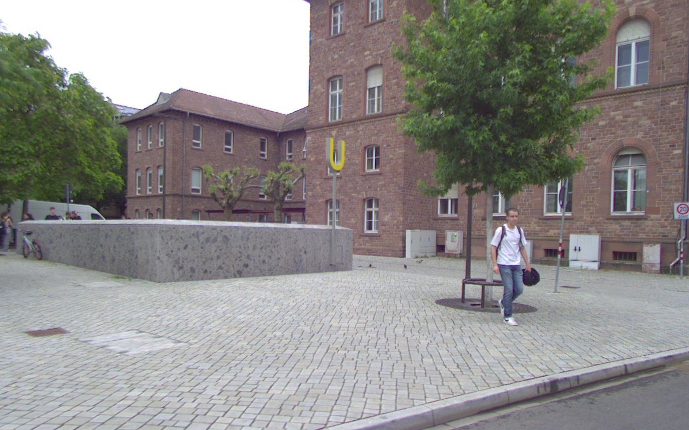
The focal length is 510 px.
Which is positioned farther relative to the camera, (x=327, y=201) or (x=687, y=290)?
(x=327, y=201)

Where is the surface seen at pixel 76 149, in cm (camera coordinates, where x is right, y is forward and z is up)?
(-1583, 2937, 373)

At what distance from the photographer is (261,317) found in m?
8.38

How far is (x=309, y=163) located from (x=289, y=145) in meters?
28.5

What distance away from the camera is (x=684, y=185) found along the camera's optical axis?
2015 cm

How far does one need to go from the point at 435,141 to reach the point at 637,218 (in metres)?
14.0

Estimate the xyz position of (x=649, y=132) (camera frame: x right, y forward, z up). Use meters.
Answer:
(12.16, 20.99, 3.15)

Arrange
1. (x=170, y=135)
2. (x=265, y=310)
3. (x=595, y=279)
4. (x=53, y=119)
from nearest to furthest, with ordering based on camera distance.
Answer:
1. (x=265, y=310)
2. (x=595, y=279)
3. (x=53, y=119)
4. (x=170, y=135)

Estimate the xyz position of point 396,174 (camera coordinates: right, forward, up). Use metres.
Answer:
(2.60, 25.65, 1.94)

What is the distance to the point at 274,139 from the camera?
5556cm

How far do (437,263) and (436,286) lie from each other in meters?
9.26

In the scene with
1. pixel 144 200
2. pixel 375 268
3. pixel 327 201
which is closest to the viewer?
pixel 375 268

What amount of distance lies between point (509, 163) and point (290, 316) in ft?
17.0

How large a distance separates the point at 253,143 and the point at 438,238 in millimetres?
31312

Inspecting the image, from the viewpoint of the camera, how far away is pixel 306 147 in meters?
29.9

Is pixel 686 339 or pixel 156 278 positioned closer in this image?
pixel 686 339

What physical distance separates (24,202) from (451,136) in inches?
1022

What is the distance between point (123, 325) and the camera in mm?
7773

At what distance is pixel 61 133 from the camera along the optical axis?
94.9 ft

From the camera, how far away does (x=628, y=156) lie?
2183cm

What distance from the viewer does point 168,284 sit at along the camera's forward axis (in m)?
12.1

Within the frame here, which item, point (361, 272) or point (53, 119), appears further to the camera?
point (53, 119)

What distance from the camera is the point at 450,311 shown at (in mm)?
9185
